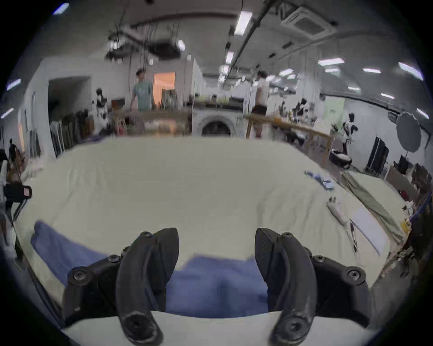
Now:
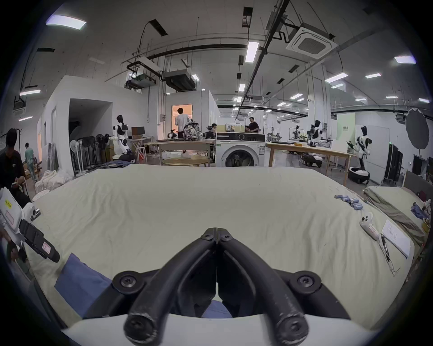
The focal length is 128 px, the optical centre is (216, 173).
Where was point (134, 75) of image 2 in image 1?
[115, 45]
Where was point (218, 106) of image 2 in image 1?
[203, 75]
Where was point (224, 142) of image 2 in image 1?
[201, 112]
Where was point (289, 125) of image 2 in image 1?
[276, 100]
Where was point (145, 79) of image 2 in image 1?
[126, 49]
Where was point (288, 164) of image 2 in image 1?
[270, 137]
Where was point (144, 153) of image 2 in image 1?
[124, 126]
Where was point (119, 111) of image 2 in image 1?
[99, 84]
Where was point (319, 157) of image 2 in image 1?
[302, 134]
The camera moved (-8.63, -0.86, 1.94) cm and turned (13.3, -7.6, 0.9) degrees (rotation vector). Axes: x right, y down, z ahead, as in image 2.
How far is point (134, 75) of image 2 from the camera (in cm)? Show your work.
Match in image 1: (115, 45)
Lens distortion: too large to triangulate
Depth by eye ≈ 361.5 cm
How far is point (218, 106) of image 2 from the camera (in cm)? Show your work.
Match in image 1: (203, 75)
Lens distortion: too large to triangulate
Depth by eye ≈ 760.9 cm
